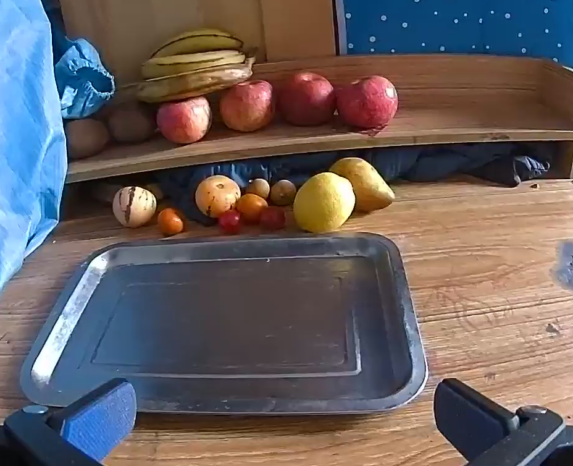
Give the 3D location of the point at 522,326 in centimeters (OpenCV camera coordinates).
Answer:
(18.6, 7.0, 32.5)

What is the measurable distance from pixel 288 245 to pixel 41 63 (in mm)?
364

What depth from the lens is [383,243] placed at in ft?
1.349

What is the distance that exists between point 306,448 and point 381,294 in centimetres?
15.4

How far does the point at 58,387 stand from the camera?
0.310 meters

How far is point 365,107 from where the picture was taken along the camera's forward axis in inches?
19.20

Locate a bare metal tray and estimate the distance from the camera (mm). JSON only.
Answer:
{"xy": [70, 314], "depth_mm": 373}

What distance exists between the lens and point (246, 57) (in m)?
0.553

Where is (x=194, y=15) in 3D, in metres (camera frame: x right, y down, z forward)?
(-0.114, -0.277, 0.531)

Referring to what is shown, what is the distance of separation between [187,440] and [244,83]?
0.395m

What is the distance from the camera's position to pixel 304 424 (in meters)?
0.274

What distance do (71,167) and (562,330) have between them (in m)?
0.540

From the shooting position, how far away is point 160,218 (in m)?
0.476

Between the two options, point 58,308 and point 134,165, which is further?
point 134,165

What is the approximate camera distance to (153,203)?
0.495 meters

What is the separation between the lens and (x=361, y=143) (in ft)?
1.629

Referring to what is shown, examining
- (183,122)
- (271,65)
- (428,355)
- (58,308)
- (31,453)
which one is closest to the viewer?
(31,453)

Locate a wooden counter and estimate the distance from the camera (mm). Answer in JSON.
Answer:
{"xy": [494, 302], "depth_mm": 350}

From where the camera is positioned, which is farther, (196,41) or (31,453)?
(196,41)
